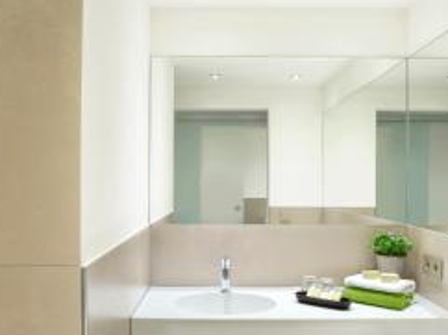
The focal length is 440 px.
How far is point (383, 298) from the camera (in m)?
1.82
